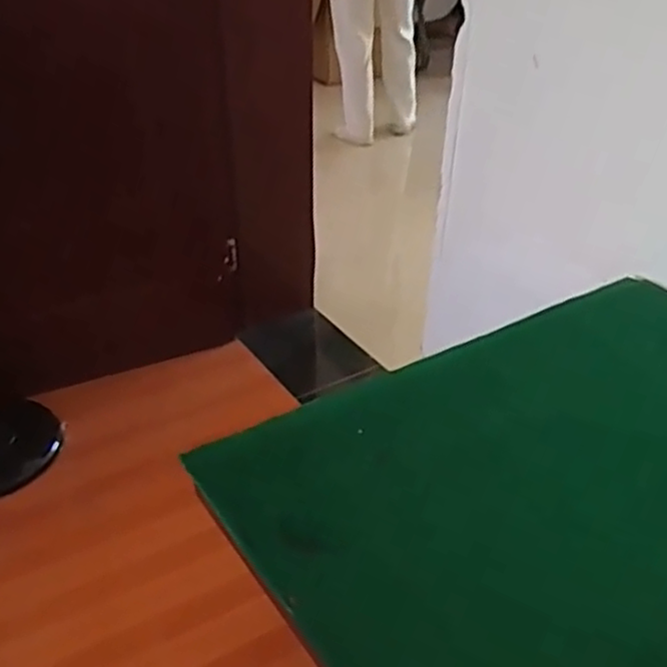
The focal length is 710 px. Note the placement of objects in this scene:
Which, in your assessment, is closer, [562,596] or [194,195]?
[562,596]

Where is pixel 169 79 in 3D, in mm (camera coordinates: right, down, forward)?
(-378, -554, 1705)

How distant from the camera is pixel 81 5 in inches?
59.12

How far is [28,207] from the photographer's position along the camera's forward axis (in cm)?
154.6

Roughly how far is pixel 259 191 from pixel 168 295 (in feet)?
1.19

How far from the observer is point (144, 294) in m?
1.84

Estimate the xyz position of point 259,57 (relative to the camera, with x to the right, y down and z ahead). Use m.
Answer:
(-0.181, -0.629, 1.797)

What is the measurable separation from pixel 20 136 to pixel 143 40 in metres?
0.36

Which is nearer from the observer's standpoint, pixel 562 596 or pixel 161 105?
pixel 562 596

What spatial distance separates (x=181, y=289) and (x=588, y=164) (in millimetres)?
1197

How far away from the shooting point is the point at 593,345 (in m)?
0.74

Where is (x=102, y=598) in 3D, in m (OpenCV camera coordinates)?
(-0.481, 0.554, 1.372)

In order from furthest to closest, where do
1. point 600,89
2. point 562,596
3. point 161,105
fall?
point 161,105
point 600,89
point 562,596

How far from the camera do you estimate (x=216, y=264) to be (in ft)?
6.37

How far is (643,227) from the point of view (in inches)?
36.83

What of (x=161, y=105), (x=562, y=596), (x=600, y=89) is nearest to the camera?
(x=562, y=596)

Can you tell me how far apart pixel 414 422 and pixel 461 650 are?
21.4 centimetres

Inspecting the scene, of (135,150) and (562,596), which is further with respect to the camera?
(135,150)

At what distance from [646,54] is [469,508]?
58.0cm

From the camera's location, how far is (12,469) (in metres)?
1.64

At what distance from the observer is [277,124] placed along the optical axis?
1.90m

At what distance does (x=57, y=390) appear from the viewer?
5.757 feet

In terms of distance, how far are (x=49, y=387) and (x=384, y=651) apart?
1378 mm
